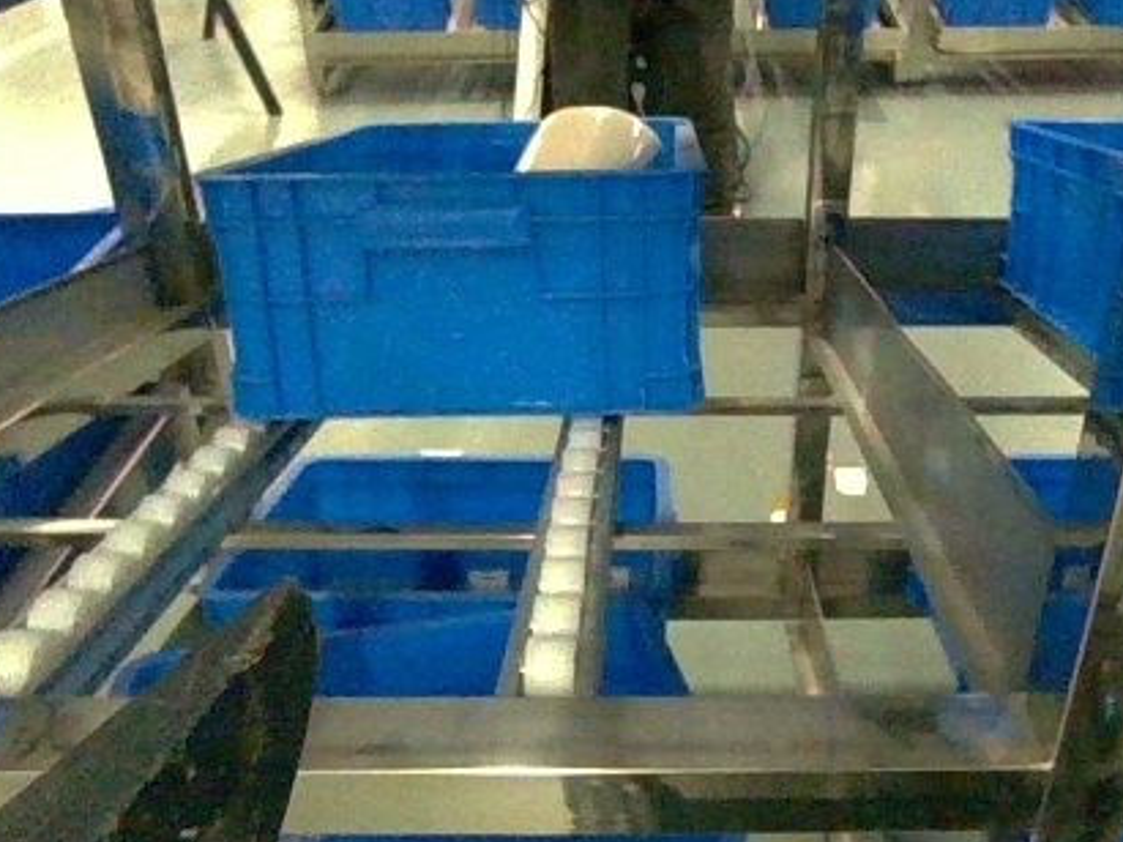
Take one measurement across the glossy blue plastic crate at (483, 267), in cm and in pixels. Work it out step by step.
True size ≈ 30.1 cm
Edges: (221, 272), (699, 264)
Size in pixels = √((699 − 221)² + (272 − 264)²) = 478 px
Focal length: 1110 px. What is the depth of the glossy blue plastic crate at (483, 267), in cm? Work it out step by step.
Distance from the camera = focal length × true size ÷ size in pixels = 1110 × 30.1 ÷ 478 = 69.9 cm
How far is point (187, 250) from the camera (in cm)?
108.8
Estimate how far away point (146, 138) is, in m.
0.996
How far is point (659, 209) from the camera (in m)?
0.693
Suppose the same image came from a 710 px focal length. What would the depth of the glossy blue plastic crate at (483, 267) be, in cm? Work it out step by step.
Distance from the camera = focal length × true size ÷ size in pixels = 710 × 30.1 ÷ 478 = 44.7 cm
